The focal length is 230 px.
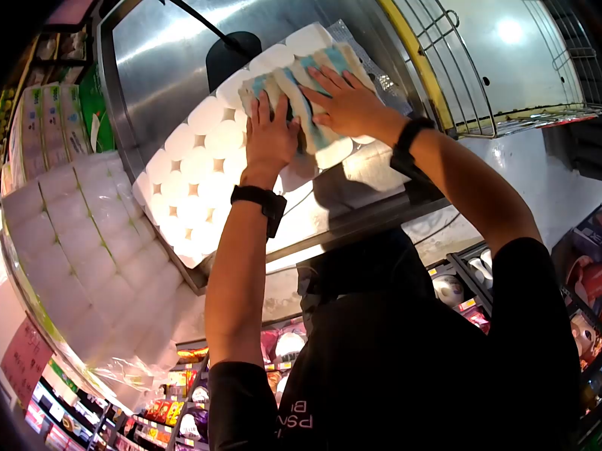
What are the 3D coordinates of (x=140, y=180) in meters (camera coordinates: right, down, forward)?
(-0.410, -0.121, 0.477)

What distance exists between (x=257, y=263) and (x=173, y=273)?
474 mm

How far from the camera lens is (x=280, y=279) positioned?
1550 mm

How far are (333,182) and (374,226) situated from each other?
0.15 m

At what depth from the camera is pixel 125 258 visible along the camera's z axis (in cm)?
47.7

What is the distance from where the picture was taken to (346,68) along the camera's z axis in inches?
13.70

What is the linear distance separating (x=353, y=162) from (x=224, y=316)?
0.45 metres

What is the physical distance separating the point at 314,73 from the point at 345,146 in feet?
0.50

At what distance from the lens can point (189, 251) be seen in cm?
53.5

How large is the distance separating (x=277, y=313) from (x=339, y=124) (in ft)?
4.89

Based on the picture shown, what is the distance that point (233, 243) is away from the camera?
28.1cm

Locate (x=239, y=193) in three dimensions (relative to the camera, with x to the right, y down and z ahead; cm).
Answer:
(-8.4, -4.4, 30.8)

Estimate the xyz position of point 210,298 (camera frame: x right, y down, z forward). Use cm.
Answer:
(-11.0, 8.5, 25.3)

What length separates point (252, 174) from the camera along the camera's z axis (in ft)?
1.06

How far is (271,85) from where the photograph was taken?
0.37 m

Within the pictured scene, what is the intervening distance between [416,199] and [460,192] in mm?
327

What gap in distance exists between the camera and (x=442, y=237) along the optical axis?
1.26 meters

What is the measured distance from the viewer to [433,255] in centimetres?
132.3
